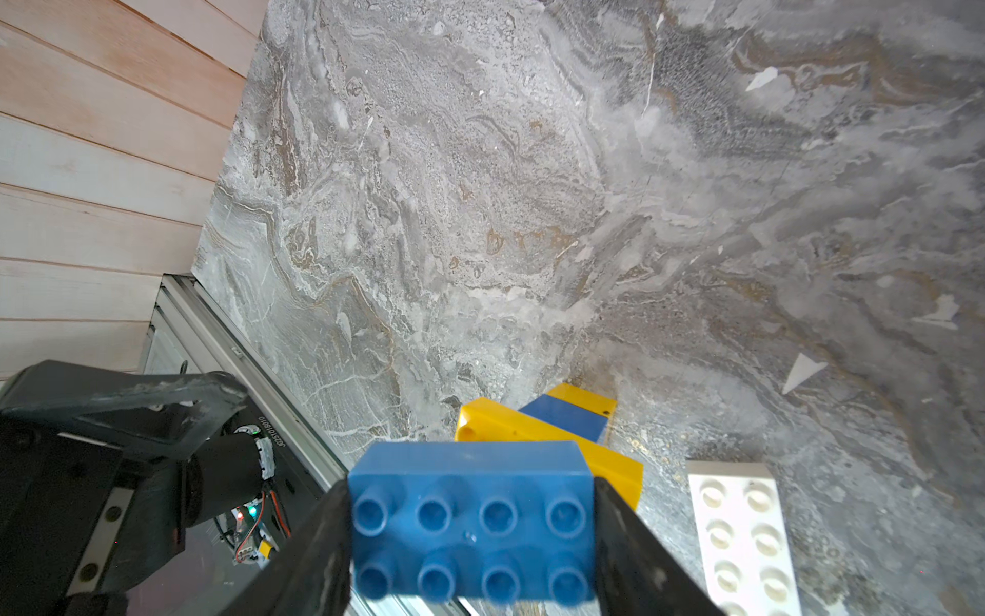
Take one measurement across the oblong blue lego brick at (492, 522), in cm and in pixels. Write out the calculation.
True size ≈ 4.9 cm
Edges: (385, 524), (593, 522)
Size in the image = sqrt((593 - 385)^2 + (524 - 522)^2) = 208 px
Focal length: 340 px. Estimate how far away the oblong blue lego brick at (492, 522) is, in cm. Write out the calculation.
Depth = focal length * true size / size in the image = 340 * 4.9 / 208 = 8.0 cm
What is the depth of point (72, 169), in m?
0.368
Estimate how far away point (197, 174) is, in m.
0.451
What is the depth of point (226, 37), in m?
0.406
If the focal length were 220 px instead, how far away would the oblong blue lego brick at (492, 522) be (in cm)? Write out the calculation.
Depth = focal length * true size / size in the image = 220 * 4.9 / 208 = 5.2 cm
